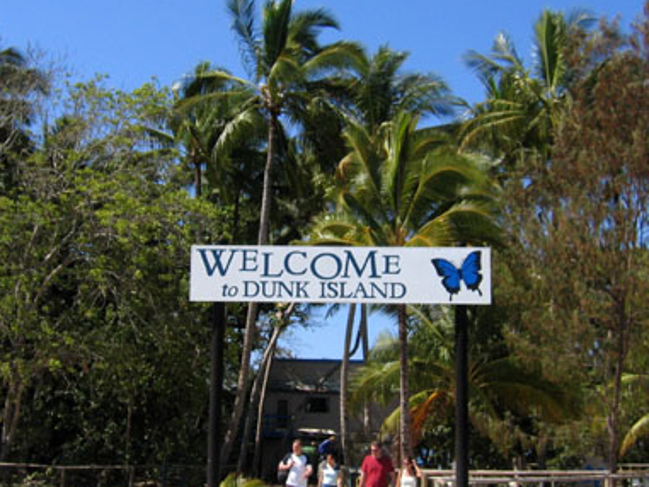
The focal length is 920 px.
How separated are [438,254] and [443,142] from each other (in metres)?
11.2

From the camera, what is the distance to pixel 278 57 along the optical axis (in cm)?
2732

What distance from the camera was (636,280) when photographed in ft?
56.5

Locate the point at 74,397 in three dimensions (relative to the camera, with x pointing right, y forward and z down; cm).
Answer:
(-731, 2712, 450)

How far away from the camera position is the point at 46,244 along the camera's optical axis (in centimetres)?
2521

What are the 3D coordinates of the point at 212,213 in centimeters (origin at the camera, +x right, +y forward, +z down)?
(-310, 2549, -82)

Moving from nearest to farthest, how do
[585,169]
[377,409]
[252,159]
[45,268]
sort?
[585,169] → [45,268] → [252,159] → [377,409]

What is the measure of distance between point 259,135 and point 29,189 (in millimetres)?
7528

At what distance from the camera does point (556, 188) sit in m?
18.2

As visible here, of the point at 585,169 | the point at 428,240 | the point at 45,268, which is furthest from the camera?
the point at 45,268

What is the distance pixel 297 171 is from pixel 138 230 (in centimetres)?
718

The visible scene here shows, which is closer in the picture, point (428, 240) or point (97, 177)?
point (428, 240)

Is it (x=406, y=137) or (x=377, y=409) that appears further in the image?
(x=377, y=409)

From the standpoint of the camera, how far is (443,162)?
821 inches

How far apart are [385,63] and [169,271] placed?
9964 millimetres

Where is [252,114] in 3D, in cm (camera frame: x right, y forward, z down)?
(-215, 2780, -388)

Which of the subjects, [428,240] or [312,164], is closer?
[428,240]

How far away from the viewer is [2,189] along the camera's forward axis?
2668cm

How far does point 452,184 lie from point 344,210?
3.10 metres

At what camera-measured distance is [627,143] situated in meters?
17.7

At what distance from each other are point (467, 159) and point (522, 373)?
6.53m

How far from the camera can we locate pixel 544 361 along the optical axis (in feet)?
59.4

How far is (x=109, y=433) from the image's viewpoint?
27.0m
